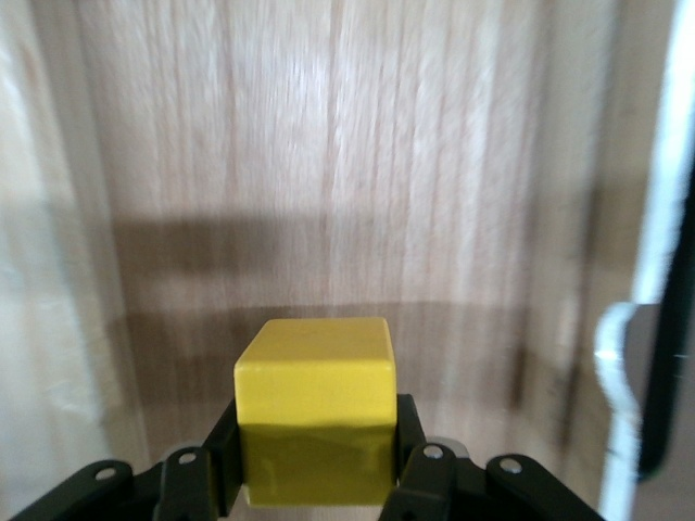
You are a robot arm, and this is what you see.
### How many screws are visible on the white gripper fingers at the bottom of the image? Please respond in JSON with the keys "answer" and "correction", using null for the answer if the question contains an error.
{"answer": null, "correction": "The gripper fingers are black, not white."}

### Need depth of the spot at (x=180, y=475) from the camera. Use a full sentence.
From where the picture was taken, the spot at (x=180, y=475) is about 11 cm away.

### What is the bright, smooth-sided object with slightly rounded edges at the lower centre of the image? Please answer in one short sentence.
It is a yellow block.

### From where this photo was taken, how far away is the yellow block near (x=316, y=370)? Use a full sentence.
The yellow block near (x=316, y=370) appears at a camera distance of 12 cm.

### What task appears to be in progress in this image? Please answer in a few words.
Grasping or placing a block.

